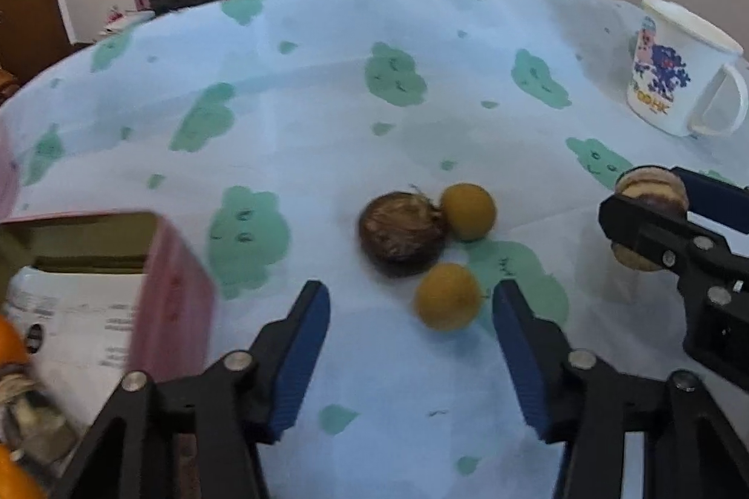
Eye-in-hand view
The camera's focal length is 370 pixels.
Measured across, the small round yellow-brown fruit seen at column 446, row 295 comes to 2.6 centimetres.
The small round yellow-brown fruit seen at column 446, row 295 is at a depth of 13.3 centimetres.
